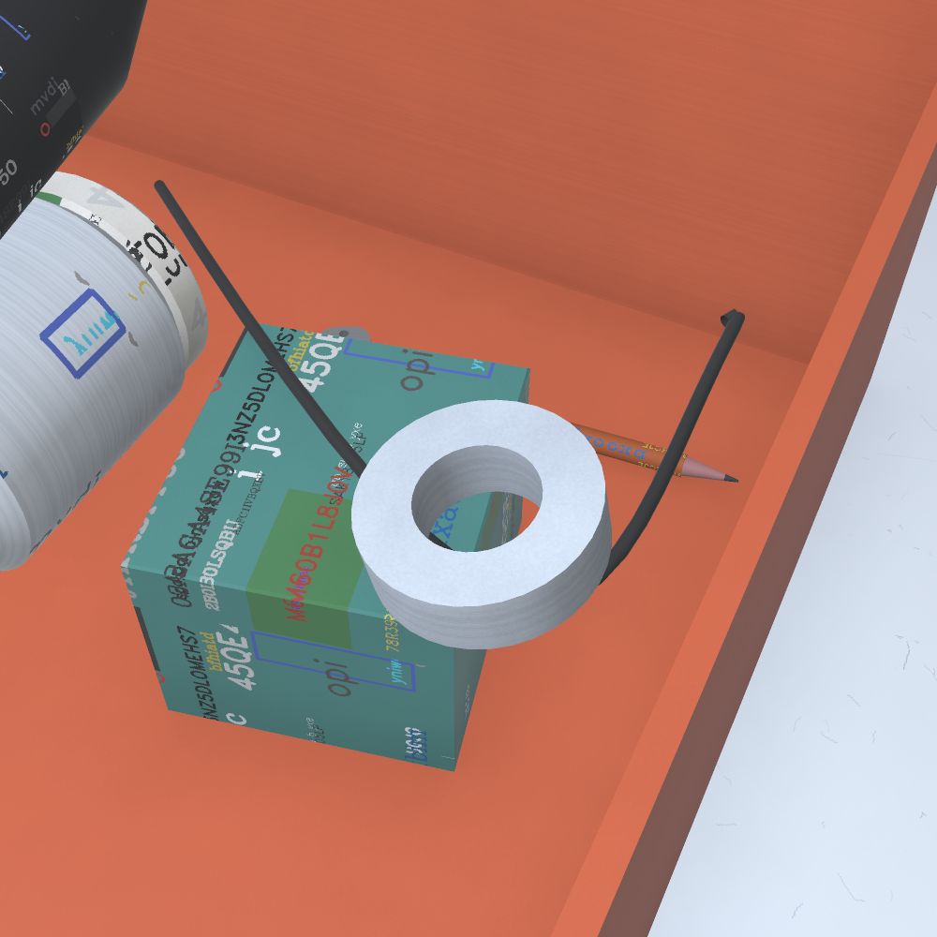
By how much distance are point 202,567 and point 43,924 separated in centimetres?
11.3

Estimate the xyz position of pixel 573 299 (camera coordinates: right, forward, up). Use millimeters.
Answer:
(44, 533, 71)

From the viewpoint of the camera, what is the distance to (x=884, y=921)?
36.1 centimetres

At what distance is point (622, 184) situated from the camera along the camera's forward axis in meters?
0.488

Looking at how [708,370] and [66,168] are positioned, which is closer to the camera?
[708,370]

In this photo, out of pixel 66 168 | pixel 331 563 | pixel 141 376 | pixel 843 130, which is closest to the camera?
pixel 331 563

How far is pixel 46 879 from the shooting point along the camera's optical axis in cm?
36.5

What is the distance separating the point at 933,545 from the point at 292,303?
0.270m

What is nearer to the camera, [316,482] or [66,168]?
[316,482]

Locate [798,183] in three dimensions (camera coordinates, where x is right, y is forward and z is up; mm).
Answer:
(118, 453, 102)

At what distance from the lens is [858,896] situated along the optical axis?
366mm

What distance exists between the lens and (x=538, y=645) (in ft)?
1.374

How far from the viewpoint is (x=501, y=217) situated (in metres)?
0.528

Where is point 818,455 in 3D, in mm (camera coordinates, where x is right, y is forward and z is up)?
(86, 313, 3)

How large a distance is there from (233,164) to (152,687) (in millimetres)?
270

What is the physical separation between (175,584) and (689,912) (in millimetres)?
173

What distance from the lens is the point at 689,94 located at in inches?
17.65

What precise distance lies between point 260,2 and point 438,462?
0.911ft

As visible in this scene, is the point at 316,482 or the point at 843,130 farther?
the point at 843,130

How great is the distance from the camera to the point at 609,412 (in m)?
0.490

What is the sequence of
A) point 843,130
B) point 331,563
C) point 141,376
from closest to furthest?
point 331,563
point 141,376
point 843,130

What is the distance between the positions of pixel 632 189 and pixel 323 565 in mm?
221

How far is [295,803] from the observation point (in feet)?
1.250
